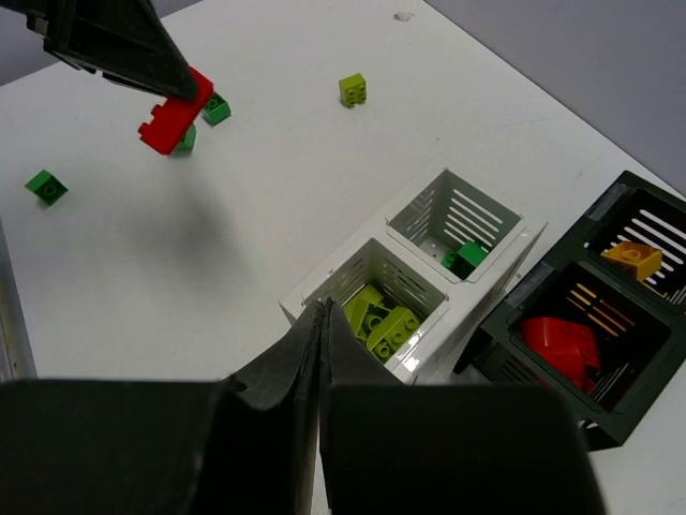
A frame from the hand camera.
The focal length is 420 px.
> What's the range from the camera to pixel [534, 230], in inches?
12.5 in from the camera.
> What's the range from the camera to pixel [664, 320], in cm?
I'd say 27.6 cm.
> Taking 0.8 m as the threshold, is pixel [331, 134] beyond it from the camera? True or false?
False.
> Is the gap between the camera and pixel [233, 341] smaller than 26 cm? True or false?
False.
